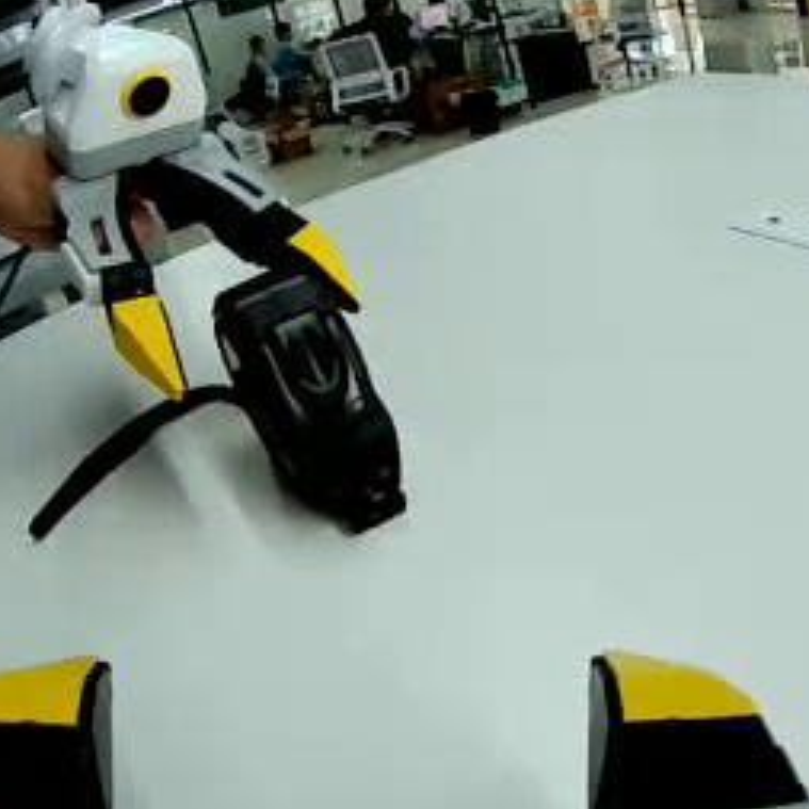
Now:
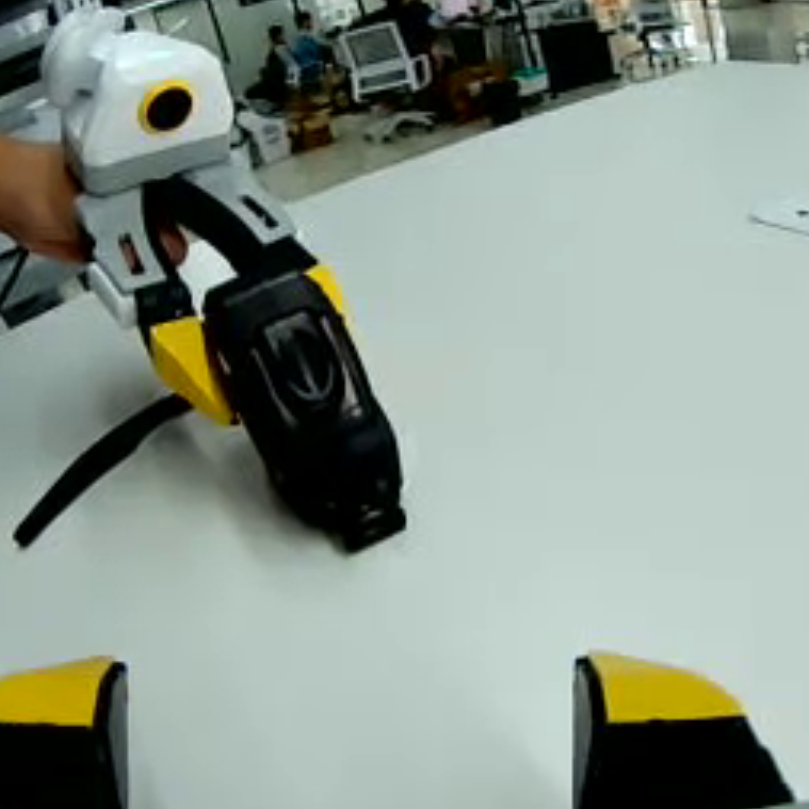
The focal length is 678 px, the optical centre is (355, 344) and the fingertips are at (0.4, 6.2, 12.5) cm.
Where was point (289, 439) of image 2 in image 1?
[298, 431]
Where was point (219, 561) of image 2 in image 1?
[227, 551]
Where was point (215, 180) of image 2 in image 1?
[195, 157]
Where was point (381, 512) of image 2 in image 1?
[384, 495]
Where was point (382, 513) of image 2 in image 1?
[385, 496]
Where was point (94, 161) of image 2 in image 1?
[75, 147]
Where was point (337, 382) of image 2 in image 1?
[341, 376]
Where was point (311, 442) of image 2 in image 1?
[319, 433]
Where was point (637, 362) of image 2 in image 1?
[620, 362]
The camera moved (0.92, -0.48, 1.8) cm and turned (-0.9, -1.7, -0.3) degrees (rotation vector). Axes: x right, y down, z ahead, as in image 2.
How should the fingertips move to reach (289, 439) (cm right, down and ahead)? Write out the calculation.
Same point in image 1: (298, 431)
Lens distortion: small
Corrected for the turn = (298, 431) rotated by (0.9, 1.7, 0.3) degrees = (318, 420)
Parallax in x = 318 - 289 = 29 px
Pixels from centre = 318 - 355 = -37 px
Depth = (focal length * move right - pixels from centre * move ahead) / parallax = (678 * 0.92 - (-37) * 1.8) / 29 = (623.76 - (-66.6)) / 29 = 690.36 / 29 = 23.8 cm
Right of the camera = (x - centre x) * depth / focal length = (289 - 355) * 23.8 / 678 = -2.3 cm
Down from the camera = (y - centre y) * depth / focal length = (439 - 344) * 23.8 / 678 = 3.3 cm
From the fingertips = (right, down, depth) - fingertips = (-2.3, 3.3, 23.8) - (0.4, 6.2, 12.5) = (-2.7, -2.9, 11.3) cm
Between the fingers? no
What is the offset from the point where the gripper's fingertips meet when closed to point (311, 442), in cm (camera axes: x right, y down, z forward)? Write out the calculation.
Same point in image 1: (319, 433)
Lens distortion: small
Corrected for the turn = (319, 433) rotated by (0.9, 1.7, 0.3) degrees = (339, 422)
Parallax in x = 339 - 311 = 28 px
Pixels from centre = 339 - 355 = -16 px
Depth = (focal length * move right - pixels from centre * move ahead) / parallax = (678 * 0.92 - (-16) * 1.8) / 28 = (623.76 - (-28.8)) / 28 = 652.56 / 28 = 23.3 cm
Right of the camera = (x - centre x) * depth / focal length = (311 - 355) * 23.3 / 678 = -1.5 cm
Down from the camera = (y - centre y) * depth / focal length = (442 - 344) * 23.3 / 678 = 3.4 cm
From the fingertips = (right, down, depth) - fingertips = (-1.5, 3.4, 23.3) - (0.4, 6.2, 12.5) = (-1.9, -2.8, 10.8) cm
Between the fingers? no
